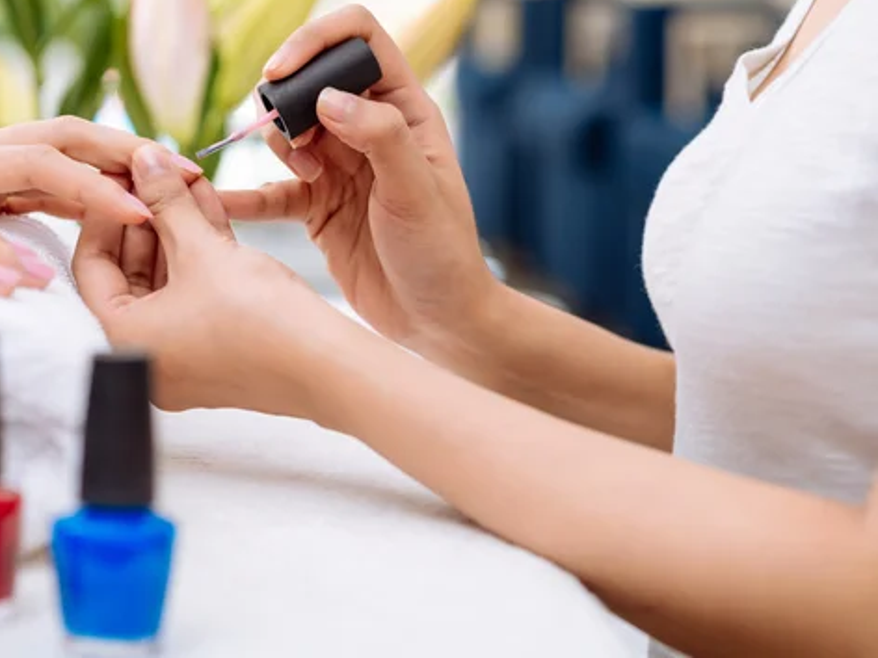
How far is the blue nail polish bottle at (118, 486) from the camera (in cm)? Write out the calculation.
Opposite edges: (114, 352), (112, 653)
Real span ~ 6.9 cm
Span in pixels = sqrt((114 - 112)**2 + (653 - 352)**2) = 301 px
Focal length ~ 2450 px
Distance = focal length * real span / span in pixels = 2450 * 6.9 / 301 = 56.2 cm
